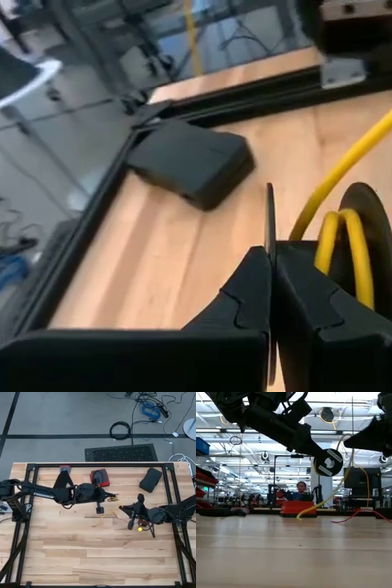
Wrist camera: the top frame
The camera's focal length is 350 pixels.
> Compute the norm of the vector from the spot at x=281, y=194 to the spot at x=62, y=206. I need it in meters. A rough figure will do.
distance from the spot at x=281, y=194 to the spot at x=62, y=206 is roughly 1.88 m
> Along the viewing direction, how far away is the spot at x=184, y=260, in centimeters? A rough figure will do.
The distance between the lens and the spot at x=184, y=260 is 36 cm.
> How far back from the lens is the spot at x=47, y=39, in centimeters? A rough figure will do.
The spot at x=47, y=39 has a depth from the camera of 336 cm.
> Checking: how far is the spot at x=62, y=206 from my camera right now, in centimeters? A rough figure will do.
The z-distance from the camera to the spot at x=62, y=206 is 206 cm.
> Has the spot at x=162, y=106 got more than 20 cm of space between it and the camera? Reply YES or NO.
YES
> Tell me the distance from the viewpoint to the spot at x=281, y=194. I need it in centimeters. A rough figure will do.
The camera sees the spot at x=281, y=194 at a depth of 36 cm.
